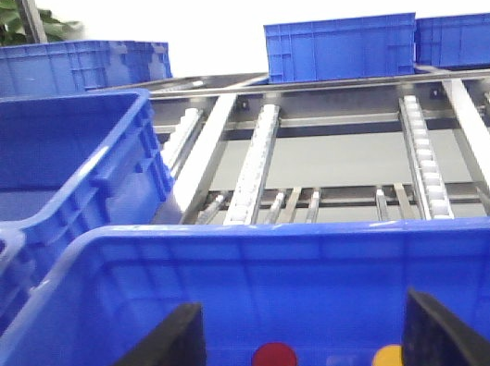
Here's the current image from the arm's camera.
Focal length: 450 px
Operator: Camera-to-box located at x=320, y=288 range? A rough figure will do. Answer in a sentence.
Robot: The estimated depth of the box located at x=320, y=288 from the camera is 413mm.
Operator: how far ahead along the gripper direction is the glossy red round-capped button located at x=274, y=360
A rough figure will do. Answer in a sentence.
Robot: Only counting the approach direction, the glossy red round-capped button located at x=274, y=360 is forward of the fingertip plane by 214mm.
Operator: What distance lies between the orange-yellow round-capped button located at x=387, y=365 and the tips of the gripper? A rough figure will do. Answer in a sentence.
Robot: The Euclidean distance from the gripper fingertips to the orange-yellow round-capped button located at x=387, y=365 is 273mm.
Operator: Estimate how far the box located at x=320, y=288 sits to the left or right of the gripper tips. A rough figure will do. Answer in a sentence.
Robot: I need to move sideways to line up with the box located at x=320, y=288, and the move is 19mm right.
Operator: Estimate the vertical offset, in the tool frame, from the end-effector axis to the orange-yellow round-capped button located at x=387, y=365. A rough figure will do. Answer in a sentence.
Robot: For the arm to point straight at the orange-yellow round-capped button located at x=387, y=365, its up/down shift in the tool frame is 174mm down.
